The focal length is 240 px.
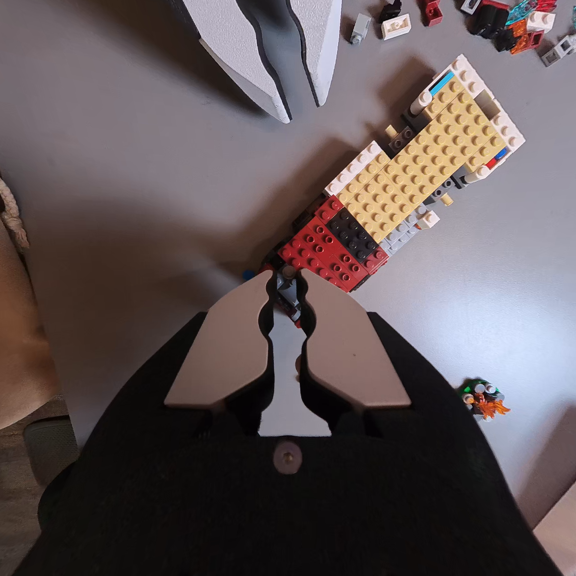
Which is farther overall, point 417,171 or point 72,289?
point 72,289

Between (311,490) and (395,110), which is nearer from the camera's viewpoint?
(311,490)

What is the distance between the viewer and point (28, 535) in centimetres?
112.5

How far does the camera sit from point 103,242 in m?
0.170

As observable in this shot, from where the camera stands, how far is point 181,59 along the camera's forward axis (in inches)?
6.04

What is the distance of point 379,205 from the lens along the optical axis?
15.1cm

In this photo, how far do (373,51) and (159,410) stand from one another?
22.2 cm

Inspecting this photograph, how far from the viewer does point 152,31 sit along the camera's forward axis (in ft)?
0.494

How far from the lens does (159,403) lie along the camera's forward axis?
0.208 ft

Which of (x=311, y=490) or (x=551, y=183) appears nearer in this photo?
(x=311, y=490)

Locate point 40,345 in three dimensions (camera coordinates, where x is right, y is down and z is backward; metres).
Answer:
(-0.200, 0.046, -0.195)

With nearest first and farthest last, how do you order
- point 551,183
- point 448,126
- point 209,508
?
point 209,508, point 448,126, point 551,183

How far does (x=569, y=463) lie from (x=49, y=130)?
468 mm

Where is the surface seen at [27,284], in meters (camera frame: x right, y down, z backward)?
(-0.186, -0.003, -0.173)

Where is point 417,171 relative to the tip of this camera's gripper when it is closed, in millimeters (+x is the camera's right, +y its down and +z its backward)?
(79, -63, -3)

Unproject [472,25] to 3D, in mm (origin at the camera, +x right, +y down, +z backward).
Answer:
(116, -166, -153)

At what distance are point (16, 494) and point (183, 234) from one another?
1.770 metres

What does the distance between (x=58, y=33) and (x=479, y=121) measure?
26.2cm

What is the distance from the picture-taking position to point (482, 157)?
14.7 centimetres

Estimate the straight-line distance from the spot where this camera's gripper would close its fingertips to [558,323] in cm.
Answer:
21.3

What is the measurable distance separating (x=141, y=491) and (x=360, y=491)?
0.133 ft

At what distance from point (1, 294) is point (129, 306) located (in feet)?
0.260

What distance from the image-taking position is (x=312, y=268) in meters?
0.149

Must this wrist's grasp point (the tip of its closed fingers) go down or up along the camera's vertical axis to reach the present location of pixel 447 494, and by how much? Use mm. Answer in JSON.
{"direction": "down", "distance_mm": 46}

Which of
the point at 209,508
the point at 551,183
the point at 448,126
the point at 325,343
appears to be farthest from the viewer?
the point at 551,183

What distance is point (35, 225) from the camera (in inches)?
6.59

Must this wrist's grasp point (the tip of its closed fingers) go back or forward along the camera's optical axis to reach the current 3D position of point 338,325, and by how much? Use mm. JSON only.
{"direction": "back", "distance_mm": 55}
